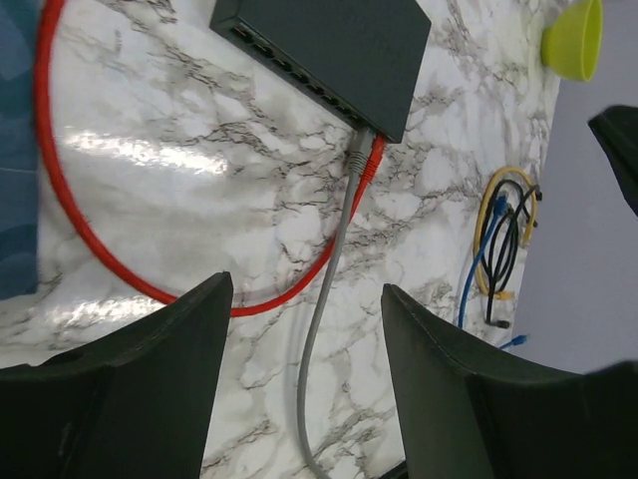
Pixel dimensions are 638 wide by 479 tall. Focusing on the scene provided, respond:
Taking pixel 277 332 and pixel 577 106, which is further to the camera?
pixel 577 106

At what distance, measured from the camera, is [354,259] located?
323 mm

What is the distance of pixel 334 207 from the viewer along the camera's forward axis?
11.52 inches

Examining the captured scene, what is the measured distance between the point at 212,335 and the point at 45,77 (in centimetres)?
11.8

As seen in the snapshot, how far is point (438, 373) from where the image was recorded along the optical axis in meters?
0.077

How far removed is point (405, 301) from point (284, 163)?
6.27 inches

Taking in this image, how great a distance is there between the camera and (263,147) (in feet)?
0.778

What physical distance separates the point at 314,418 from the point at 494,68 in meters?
0.437

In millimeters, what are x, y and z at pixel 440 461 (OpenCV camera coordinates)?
(24, 43, 77)

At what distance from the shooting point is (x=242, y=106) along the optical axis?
0.726 ft

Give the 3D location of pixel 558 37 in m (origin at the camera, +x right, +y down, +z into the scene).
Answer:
(0.333, -0.290, 0.542)

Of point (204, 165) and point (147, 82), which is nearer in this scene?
point (147, 82)

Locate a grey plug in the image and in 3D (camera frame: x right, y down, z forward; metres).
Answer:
[358, 154], at (0.026, -0.064, 0.279)

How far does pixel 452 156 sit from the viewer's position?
418 millimetres

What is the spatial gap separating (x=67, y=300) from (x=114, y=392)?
0.132 meters

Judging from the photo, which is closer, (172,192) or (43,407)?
(43,407)

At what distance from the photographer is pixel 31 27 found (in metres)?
0.137

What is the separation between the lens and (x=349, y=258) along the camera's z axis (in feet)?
1.039
